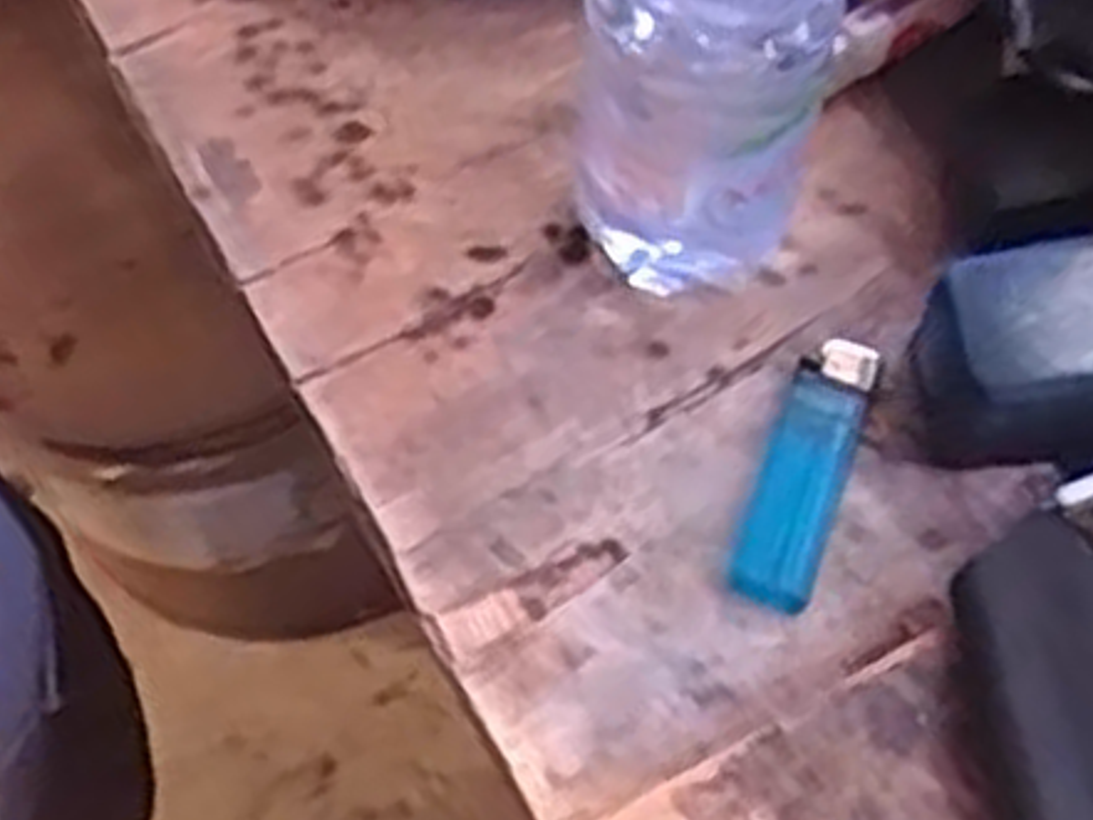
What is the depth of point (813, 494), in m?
0.520
